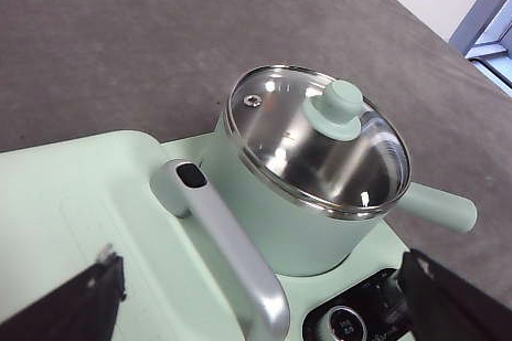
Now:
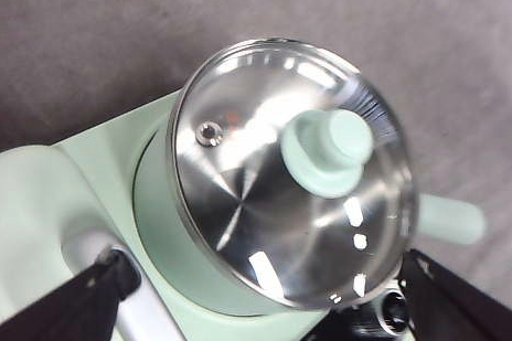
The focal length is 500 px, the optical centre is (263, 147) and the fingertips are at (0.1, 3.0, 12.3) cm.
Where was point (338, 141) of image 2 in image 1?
[338, 91]
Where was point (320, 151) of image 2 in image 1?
[328, 102]
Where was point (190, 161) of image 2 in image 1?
[241, 113]
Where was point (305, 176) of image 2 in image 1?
[322, 125]
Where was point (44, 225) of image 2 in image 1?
[138, 169]
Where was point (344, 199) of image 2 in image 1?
[356, 144]
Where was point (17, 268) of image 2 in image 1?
[119, 189]
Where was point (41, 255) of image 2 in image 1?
[136, 185]
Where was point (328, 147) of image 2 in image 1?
[332, 96]
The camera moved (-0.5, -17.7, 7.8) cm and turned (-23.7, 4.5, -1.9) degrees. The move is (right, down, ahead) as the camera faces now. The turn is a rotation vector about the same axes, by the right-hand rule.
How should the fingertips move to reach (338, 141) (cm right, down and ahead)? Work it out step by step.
Same point in image 1: (338, 91)
Lens distortion: small
Without the rotation = (338, 91) rotated by (23.7, -4.5, 1.9) degrees = (312, -139)
Shift in y = -139 - 141 = -280 px
Pixels from centre = -139 - 147 = -286 px
Depth = (focal length * move down - pixels from centre * move ahead) / shift = (500 * (-17.7) - (-286) * 7.8) / (-280) = (-8850 - (-2230.8)) / (-280) = -6619.2 / (-280) = 23.6 cm
Right of the camera = (x - centre x) * depth / focal length = (338 - 263) * 23.6 / 500 = 3.5 cm
Down from the camera = (y - centre y) * depth / focal length = (141 - 147) * 23.6 / 500 = -0.3 cm
From the fingertips = (right, down, depth) - fingertips = (3.5, -0.3, 23.6) - (0.1, 3.0, 12.3) = (3.4, -3.3, 11.3) cm
Is that point where the fingertips would close? no
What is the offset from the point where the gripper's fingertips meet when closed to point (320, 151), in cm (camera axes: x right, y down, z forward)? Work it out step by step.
Same point in image 1: (328, 102)
Lens distortion: small
Without the rotation = (328, 102) rotated by (23.7, -4.5, 1.9) degrees = (299, -125)
Shift in y = -125 - 151 = -276 px
Pixels from centre = -125 - 147 = -272 px
Depth = (focal length * move down - pixels from centre * move ahead) / shift = (500 * (-17.7) - (-272) * 7.8) / (-276) = (-8850 - (-2121.6)) / (-276) = -6728.4 / (-276) = 24.4 cm
Right of the camera = (x - centre x) * depth / focal length = (320 - 263) * 24.4 / 500 = 2.8 cm
Down from the camera = (y - centre y) * depth / focal length = (151 - 147) * 24.4 / 500 = 0.2 cm
From the fingertips = (right, down, depth) - fingertips = (2.8, 0.2, 24.4) - (0.1, 3.0, 12.3) = (2.7, -2.8, 12.1) cm
Is that point where the fingertips would close? no
